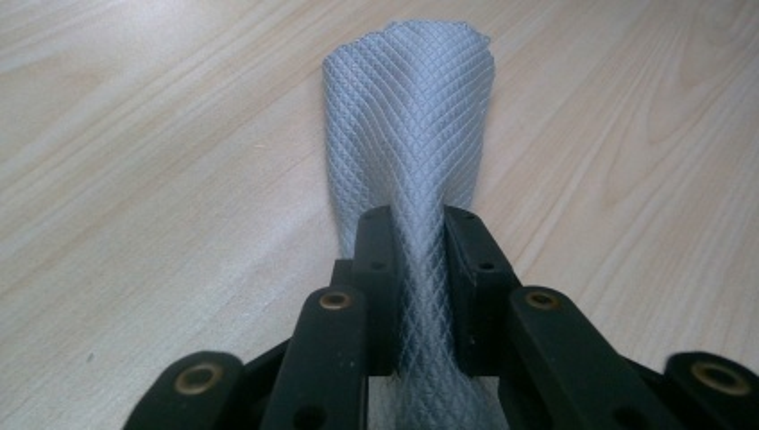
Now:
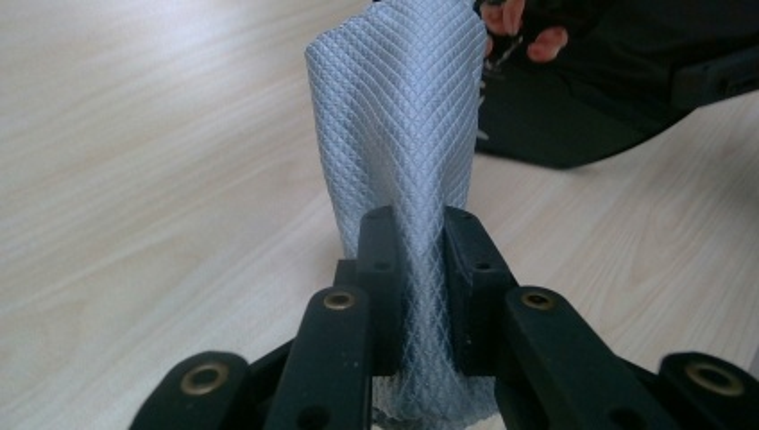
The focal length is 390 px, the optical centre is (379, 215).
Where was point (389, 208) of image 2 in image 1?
moved
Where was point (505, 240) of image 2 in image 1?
[517, 49]
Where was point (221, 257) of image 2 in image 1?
[133, 80]
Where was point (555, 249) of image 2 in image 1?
[582, 58]
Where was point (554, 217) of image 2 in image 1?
[576, 23]
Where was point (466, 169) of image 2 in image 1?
moved
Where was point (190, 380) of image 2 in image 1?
on the gripper
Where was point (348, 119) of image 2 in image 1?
moved
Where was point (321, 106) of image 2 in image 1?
moved
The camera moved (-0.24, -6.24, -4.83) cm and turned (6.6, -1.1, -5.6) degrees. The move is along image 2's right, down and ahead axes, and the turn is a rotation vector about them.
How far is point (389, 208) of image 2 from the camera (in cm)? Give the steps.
In image 1: it moved, so can't triangulate
Depth by eye ~ 9.7 cm
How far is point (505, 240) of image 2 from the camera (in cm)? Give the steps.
In image 1: (517, 49)
Lens distortion: small
With the camera's turn undone = (517, 49) rotated by (-6.6, 1.1, 5.6) degrees = (533, 113)
Shift in y = 113 - 240 = -127 px
Pixels from centre = 113 - 215 = -102 px
Depth = (focal length * move down - pixels from centre * move ahead) / shift = (390 * (-6.24) - (-102) * (-4.83)) / (-127) = (-2433.6 - 492.66) / (-127) = -2926.26 / (-127) = 23.0 cm
